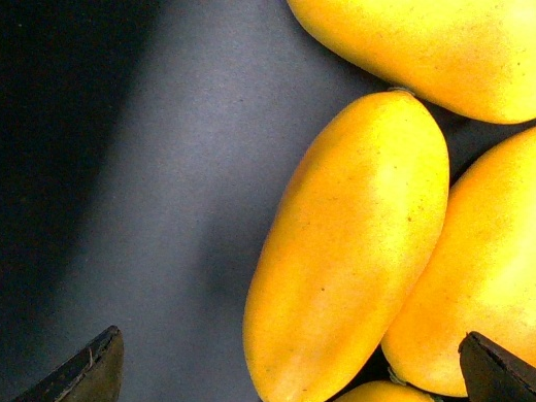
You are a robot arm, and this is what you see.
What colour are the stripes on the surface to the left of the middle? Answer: No stripes; it's plain and dark.
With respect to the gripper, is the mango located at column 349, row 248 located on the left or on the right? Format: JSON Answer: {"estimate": "right"}
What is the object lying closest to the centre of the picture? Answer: It is a ripe yellow mango.
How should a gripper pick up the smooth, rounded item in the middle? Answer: Gently around its middle, without squeezing hard.
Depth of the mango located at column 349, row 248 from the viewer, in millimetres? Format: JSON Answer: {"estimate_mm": 121}
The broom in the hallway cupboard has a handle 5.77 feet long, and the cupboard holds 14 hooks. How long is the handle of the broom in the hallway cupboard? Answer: The broom's handle is 5.77 feet long.
